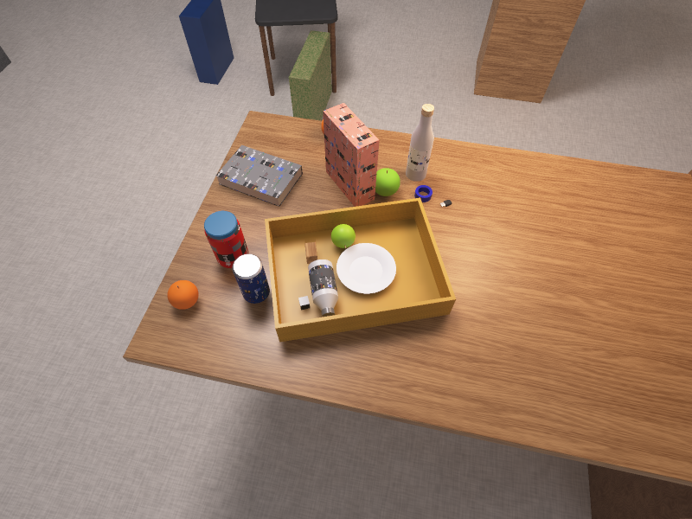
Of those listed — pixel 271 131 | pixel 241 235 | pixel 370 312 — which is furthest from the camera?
pixel 271 131

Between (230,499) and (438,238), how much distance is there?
1142 millimetres

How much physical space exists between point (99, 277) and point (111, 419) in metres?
0.667

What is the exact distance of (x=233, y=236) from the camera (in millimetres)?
1017

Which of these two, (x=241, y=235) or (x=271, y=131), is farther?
(x=271, y=131)

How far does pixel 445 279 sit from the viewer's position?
100.7 cm

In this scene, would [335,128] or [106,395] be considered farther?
[106,395]

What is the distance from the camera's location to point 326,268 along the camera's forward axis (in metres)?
1.039

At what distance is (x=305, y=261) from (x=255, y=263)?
174 mm

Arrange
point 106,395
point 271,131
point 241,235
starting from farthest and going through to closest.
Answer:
point 106,395, point 271,131, point 241,235

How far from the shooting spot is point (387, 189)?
1192mm

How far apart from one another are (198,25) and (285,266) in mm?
1996

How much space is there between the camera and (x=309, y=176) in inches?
50.43

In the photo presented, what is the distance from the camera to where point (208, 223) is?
101.5 cm

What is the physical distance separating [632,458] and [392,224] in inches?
28.54

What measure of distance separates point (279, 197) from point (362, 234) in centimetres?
25.1

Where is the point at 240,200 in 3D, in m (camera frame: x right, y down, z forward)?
(-0.293, -0.165, 1.233)

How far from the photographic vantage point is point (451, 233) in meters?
1.169

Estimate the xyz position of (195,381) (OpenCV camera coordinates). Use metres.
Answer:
(-0.593, 0.481, 1.737)

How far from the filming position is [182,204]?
2233 millimetres

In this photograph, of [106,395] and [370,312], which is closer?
[370,312]

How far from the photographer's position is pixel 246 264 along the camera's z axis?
97.2 centimetres

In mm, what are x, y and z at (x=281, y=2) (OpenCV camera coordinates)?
(-353, -1411, 2424)
